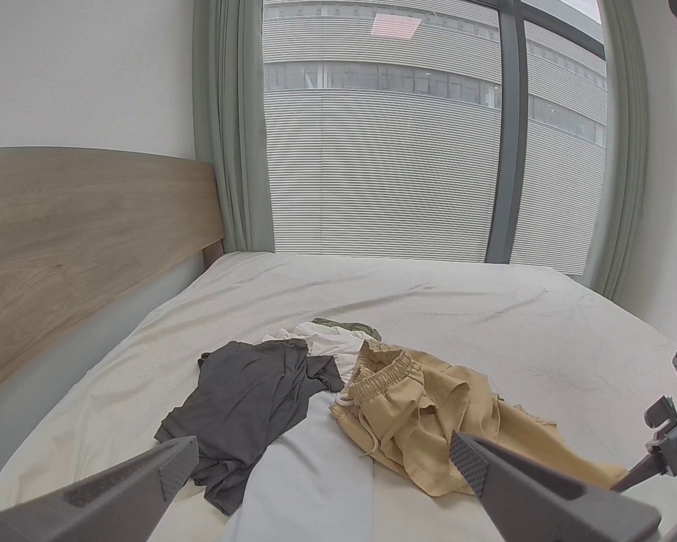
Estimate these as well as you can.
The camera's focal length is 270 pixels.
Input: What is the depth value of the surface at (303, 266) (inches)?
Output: Roughly 47.5 in.
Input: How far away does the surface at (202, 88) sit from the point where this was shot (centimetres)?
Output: Around 113.5 cm.
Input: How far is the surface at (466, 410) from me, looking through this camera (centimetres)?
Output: It's 34.3 cm away.
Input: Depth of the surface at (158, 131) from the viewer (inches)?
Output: The camera is 34.7 in from the surface at (158, 131).
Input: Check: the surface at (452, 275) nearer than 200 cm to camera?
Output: Yes.
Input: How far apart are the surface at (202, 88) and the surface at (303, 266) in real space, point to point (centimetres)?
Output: 104.0 cm
